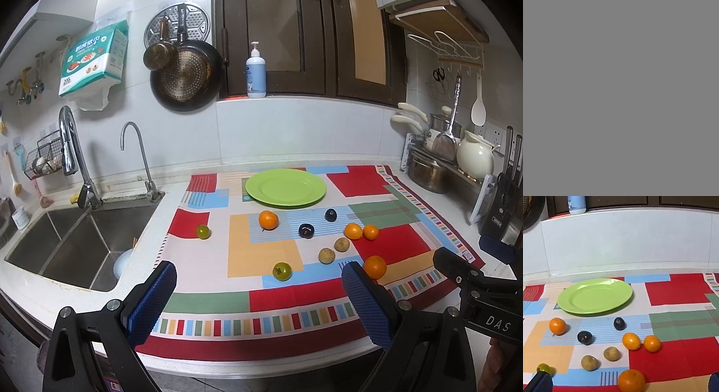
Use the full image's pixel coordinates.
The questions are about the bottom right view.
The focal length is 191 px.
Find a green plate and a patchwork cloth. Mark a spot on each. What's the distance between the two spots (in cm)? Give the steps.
Green plate: pixel (595, 296), depth ≈ 55.6 cm
Patchwork cloth: pixel (676, 289), depth ≈ 57.9 cm
Offset across the image ≈ 25.0 cm
Depth offset = 57.9 − 55.6 = 2.3 cm
Total distance = √(offset across the image² + depth offset²) = √(25.0² + 2.3²) = 25.1 cm
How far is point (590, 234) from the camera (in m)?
0.57
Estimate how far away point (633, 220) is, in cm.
55.6
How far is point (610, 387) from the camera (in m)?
0.29
